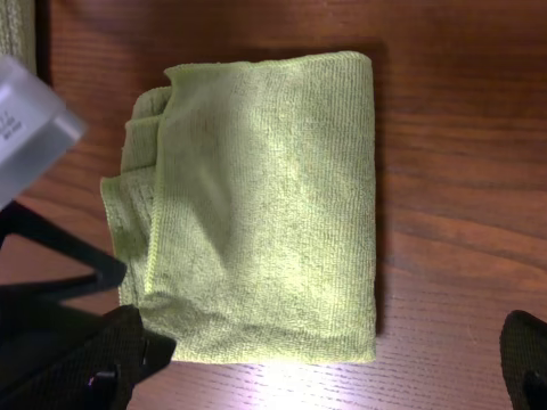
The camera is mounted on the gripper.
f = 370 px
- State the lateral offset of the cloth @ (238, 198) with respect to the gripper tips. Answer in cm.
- 4.5 centimeters left.
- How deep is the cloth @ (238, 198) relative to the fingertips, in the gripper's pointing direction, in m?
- 0.116 meters.
